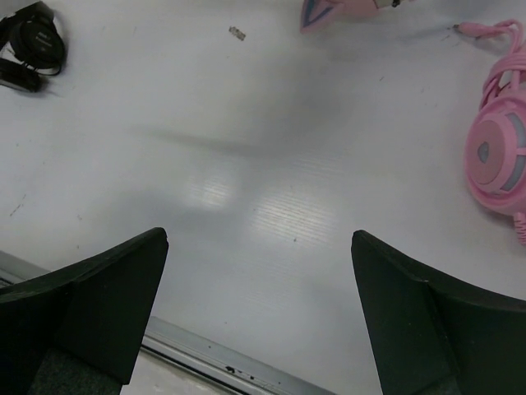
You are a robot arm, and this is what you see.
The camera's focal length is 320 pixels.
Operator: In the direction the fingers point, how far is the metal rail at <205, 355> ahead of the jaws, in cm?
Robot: 1.4cm
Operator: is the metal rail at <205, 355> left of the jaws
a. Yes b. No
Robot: a
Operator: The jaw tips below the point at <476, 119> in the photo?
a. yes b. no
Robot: a
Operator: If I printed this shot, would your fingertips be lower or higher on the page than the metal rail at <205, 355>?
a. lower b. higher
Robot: b
